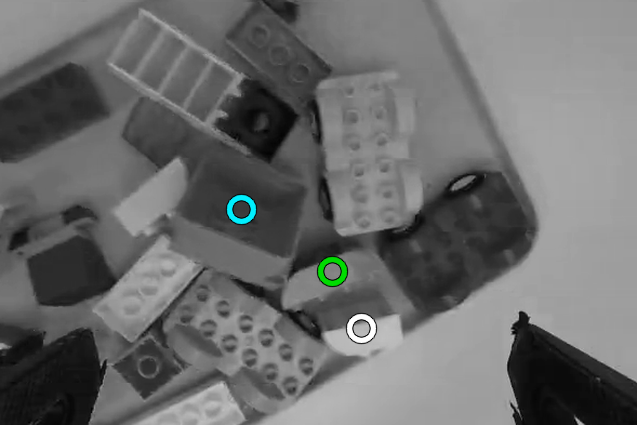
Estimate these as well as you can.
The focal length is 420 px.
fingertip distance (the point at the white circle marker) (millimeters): 171
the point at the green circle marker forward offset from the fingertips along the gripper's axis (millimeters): 136
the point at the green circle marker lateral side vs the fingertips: right
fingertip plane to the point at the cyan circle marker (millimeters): 145
